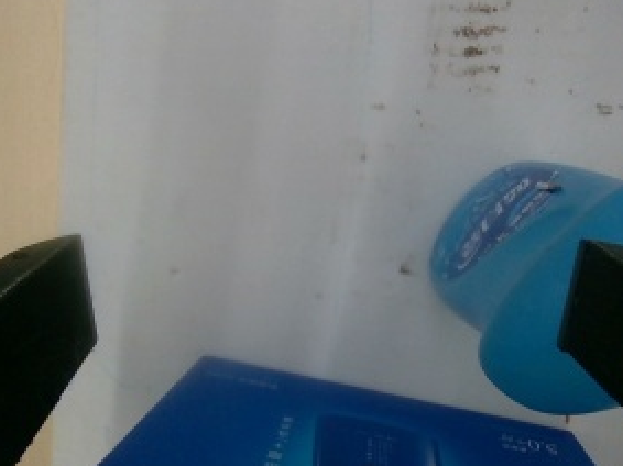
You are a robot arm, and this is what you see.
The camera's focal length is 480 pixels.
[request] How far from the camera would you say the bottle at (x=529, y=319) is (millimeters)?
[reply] Around 151 mm.
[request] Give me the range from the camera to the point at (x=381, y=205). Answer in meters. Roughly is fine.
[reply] Around 0.30 m.
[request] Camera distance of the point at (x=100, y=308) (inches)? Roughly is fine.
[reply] Around 13 in.
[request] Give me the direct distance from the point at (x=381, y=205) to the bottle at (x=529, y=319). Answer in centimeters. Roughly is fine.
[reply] Around 16 cm.
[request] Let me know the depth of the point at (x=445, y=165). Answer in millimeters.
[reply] Around 296 mm.
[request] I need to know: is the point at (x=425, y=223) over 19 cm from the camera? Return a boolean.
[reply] True
